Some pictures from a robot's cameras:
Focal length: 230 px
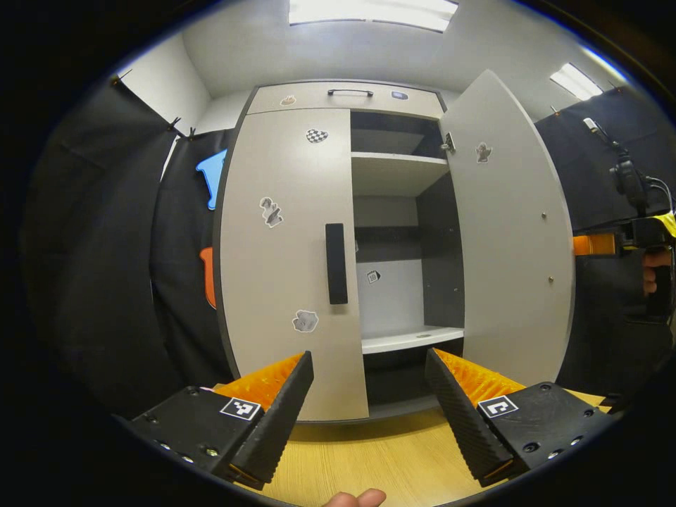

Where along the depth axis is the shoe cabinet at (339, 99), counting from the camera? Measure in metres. 0.423 m
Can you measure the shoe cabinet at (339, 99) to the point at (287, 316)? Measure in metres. 0.549 m
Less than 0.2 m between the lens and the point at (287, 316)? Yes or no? No
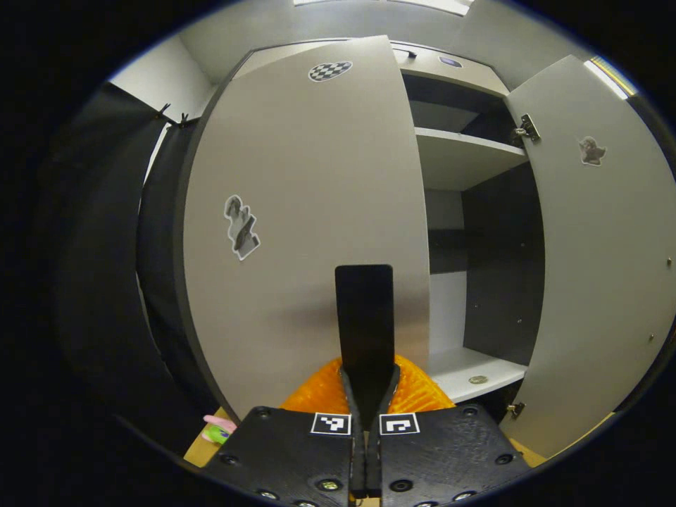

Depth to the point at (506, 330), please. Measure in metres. 0.328 m
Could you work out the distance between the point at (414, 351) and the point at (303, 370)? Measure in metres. 0.104 m
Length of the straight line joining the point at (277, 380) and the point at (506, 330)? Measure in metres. 0.420 m
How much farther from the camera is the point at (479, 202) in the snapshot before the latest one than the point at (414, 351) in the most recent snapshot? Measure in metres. 0.170 m
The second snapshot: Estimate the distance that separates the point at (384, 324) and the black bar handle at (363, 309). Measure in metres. 0.015 m
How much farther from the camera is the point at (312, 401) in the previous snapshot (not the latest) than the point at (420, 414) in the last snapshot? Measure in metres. 0.290 m
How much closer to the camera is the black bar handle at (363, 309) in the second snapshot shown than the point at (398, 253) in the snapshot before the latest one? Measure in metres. 0.587 m
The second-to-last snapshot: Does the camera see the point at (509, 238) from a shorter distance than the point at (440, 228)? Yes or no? Yes
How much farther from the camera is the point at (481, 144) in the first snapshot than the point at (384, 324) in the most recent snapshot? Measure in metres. 0.194 m
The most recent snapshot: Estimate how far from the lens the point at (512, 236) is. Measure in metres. 0.317 m
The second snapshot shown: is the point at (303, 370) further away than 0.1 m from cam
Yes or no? Yes
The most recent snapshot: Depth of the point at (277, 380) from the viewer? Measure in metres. 0.179 m
